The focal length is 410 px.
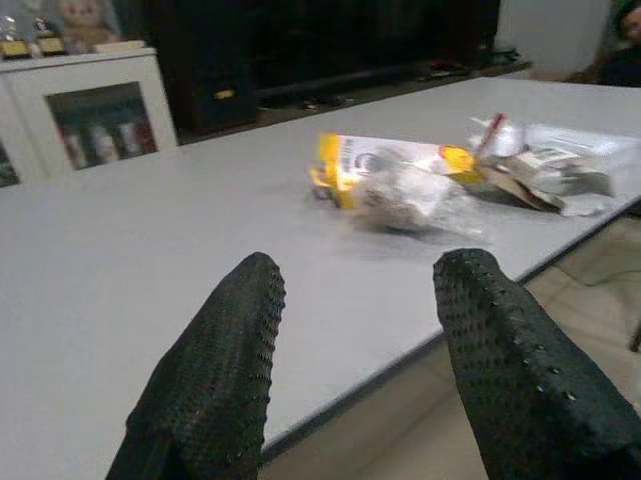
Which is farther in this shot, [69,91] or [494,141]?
[69,91]

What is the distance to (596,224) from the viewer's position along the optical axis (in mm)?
425

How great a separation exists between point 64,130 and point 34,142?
0.268ft

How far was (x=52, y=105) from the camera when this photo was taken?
1.029 m

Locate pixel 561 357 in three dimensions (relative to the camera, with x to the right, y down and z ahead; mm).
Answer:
(35, 18, 60)

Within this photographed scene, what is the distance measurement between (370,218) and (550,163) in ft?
0.674

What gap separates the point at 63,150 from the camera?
105.9 cm

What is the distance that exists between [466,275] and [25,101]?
122.0 cm

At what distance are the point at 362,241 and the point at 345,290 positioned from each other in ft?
0.283

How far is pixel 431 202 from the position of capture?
39.6cm

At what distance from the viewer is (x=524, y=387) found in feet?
0.201

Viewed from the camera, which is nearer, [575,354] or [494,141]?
[575,354]

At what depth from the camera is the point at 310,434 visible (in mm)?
245

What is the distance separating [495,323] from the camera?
2.76 inches

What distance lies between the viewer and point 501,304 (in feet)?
0.230

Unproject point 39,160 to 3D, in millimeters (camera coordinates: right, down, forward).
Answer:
(-734, -203, 1038)

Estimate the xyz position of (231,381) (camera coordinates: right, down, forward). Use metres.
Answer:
(-0.014, 0.021, 0.061)

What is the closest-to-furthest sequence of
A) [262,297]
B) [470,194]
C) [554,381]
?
1. [554,381]
2. [262,297]
3. [470,194]

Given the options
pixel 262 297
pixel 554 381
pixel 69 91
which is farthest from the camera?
pixel 69 91

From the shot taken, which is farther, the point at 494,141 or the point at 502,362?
the point at 494,141

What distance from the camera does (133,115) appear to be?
1154mm

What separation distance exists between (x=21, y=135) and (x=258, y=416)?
1218mm

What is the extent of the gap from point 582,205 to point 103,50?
1165mm
